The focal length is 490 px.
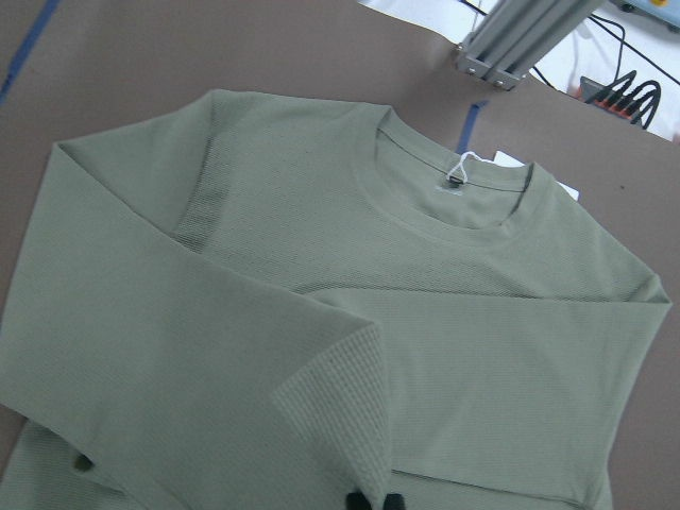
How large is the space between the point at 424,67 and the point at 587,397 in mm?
359

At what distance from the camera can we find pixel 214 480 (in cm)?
26.3

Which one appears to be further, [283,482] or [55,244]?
[55,244]

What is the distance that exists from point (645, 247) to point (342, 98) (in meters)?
0.35

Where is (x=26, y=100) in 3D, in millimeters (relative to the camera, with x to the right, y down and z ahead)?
(-260, -130, 407)

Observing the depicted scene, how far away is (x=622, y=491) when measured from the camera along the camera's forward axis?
0.46 meters

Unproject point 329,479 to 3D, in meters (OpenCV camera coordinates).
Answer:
(-0.004, 0.088, 0.195)

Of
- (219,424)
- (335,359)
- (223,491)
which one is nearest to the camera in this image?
(335,359)

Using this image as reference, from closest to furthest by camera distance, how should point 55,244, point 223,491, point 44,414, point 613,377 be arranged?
point 223,491, point 44,414, point 55,244, point 613,377

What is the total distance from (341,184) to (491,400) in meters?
0.24

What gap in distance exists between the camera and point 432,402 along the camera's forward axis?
43.4cm

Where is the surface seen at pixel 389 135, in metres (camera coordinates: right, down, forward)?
(0.047, -0.118, 0.475)

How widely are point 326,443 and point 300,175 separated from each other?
0.29m

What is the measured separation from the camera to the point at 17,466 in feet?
1.16

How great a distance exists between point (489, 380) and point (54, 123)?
437mm

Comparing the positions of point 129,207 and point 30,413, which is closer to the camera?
point 30,413

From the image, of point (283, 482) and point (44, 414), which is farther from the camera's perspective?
point (44, 414)

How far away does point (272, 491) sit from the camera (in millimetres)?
222

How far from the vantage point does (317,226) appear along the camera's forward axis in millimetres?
442

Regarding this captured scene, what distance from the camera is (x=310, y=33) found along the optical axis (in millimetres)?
478

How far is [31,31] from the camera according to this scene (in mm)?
419

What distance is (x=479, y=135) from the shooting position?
1.638 ft

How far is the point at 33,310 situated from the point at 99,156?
135 mm
